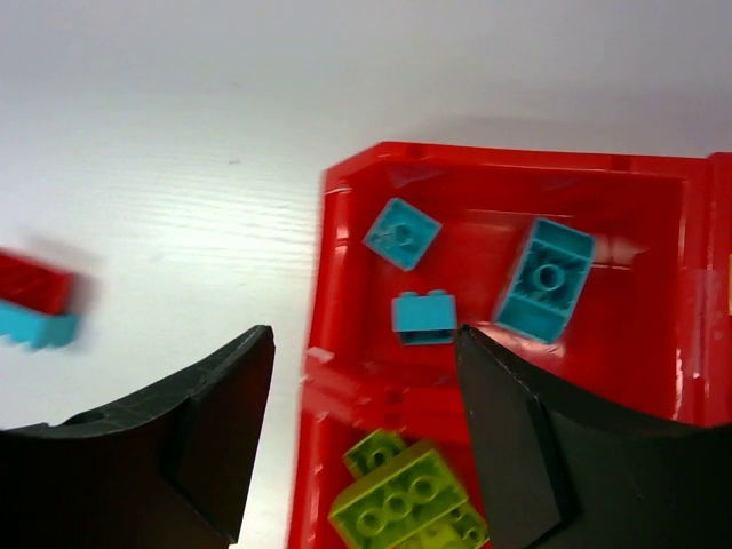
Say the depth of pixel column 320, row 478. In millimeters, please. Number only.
233
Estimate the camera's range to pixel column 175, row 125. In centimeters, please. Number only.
31.0
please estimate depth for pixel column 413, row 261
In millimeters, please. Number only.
252
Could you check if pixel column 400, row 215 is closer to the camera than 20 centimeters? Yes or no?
no
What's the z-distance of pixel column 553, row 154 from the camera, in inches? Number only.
7.7
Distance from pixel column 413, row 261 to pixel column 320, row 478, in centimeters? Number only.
12.5
